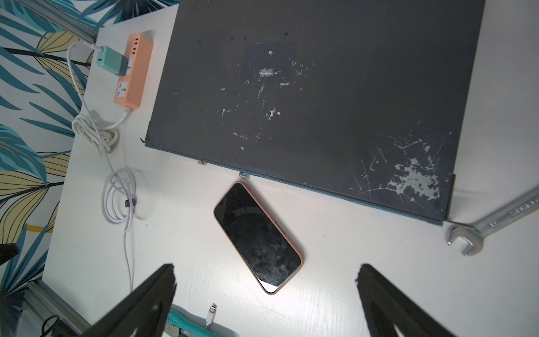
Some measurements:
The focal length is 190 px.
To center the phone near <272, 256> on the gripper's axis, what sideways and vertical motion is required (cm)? It's 0.9cm right and 13.8cm down in the gripper's frame.
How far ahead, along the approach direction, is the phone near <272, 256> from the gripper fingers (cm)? Looks like 12.3cm.
